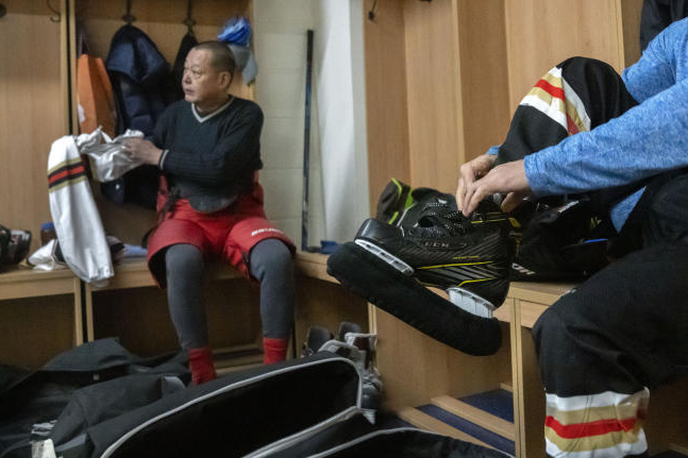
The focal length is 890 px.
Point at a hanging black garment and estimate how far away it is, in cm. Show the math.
Position in the image: (136, 105)
Opposite edges: (136, 29), (138, 203)
Span in pixels = sqrt((138 - 136)**2 + (203 - 29)**2) = 174 px
Real span ~ 66.5 cm
Distance = focal length * real span / span in pixels = 890 * 66.5 / 174 = 340.1 cm
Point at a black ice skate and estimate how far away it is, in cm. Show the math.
Position in the image: (438, 266)
Opposite edges: (338, 249), (506, 295)
Span in pixels = sqrt((506 - 338)**2 + (295 - 249)**2) = 174 px
Real span ~ 34.1 cm
Distance = focal length * real span / span in pixels = 890 * 34.1 / 174 = 174.4 cm
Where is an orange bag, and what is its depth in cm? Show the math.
Position in the image: (95, 97)
Opposite edges: (86, 54), (104, 132)
Span in pixels = sqrt((104 - 86)**2 + (132 - 54)**2) = 80 px
Real span ~ 29.2 cm
Distance = focal length * real span / span in pixels = 890 * 29.2 / 80 = 324.9 cm
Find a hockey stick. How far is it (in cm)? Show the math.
Position in the image: (307, 152)
Opposite edges: (305, 250), (309, 29)
Span in pixels = sqrt((309 - 305)**2 + (250 - 29)**2) = 221 px
Real span ~ 92.5 cm
Distance = focal length * real span / span in pixels = 890 * 92.5 / 221 = 372.5 cm
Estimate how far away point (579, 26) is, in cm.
261.7
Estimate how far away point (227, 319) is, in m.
3.66
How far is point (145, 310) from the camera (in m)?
3.51
